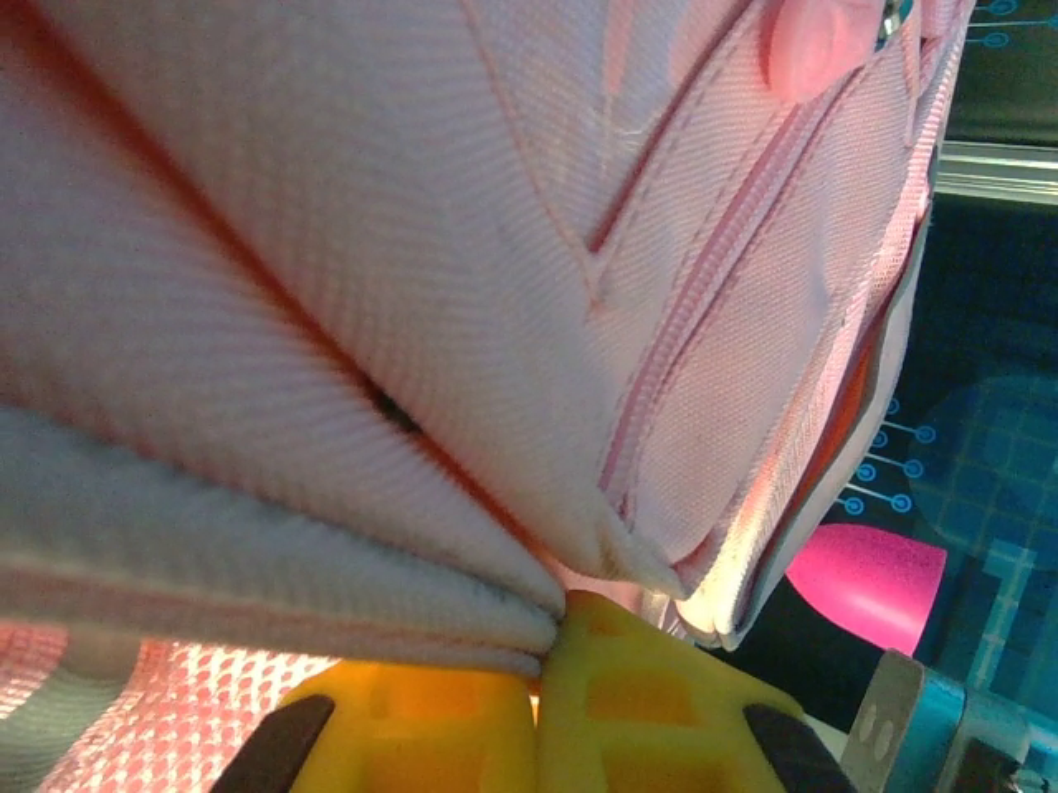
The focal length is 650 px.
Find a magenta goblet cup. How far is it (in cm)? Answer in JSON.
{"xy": [868, 588], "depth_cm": 45.6}
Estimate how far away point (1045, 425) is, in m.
0.599
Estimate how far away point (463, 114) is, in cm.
6.2
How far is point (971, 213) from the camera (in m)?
0.656
